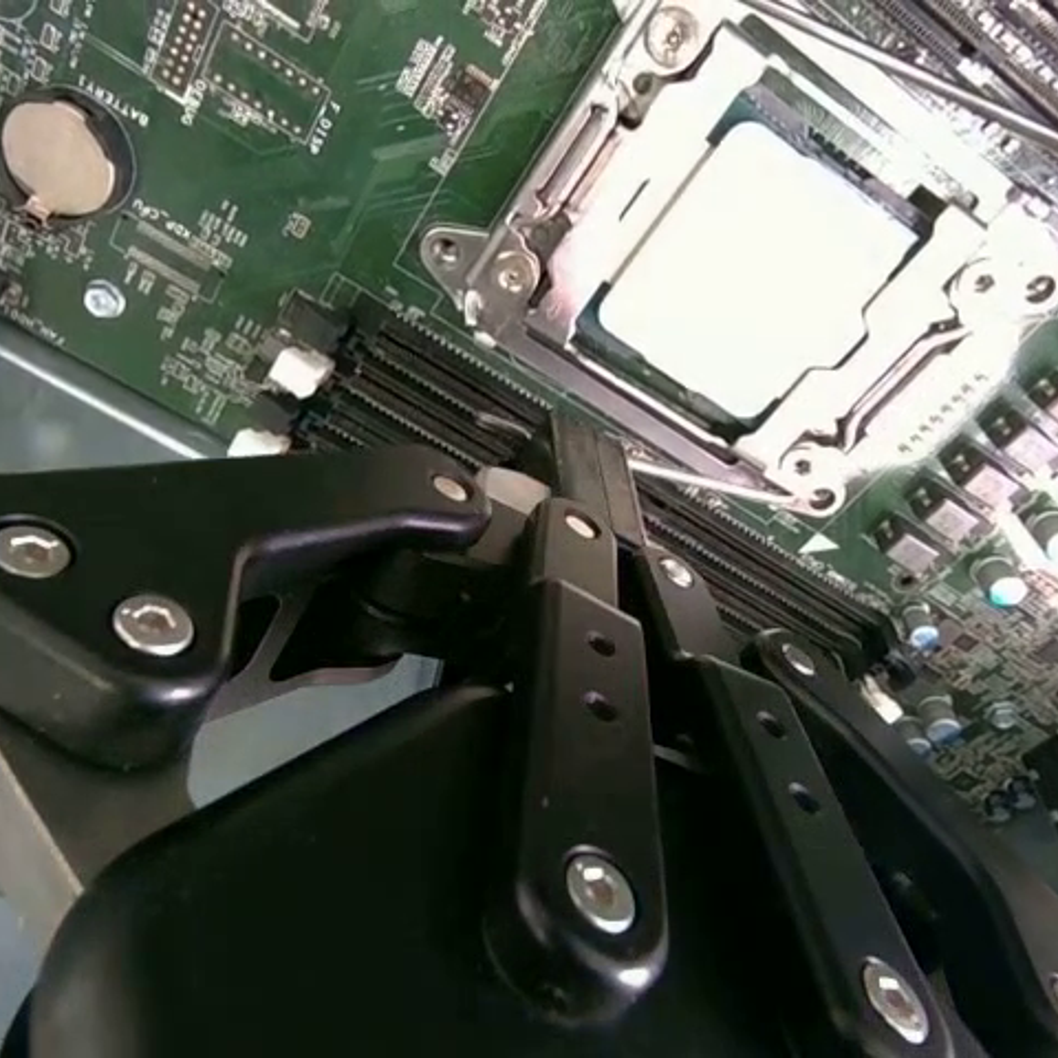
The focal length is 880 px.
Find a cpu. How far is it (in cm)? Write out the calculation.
Position in the image: (759, 270)
Endpoints: (681, 384), (839, 175)
Apparent span = √((839 − 681)² + (384 − 175)²) = 262 px
Real span ≈ 4.4 cm
Distance from the camera = focal length × real span / apparent span = 880 × 4.4 / 262 = 14.8 cm
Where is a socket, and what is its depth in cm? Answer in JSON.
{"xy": [532, 245], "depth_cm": 15.6}
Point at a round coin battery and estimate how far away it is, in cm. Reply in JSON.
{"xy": [54, 157], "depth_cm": 15.3}
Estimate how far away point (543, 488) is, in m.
0.135
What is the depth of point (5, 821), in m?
0.068
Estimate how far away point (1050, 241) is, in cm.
15.3
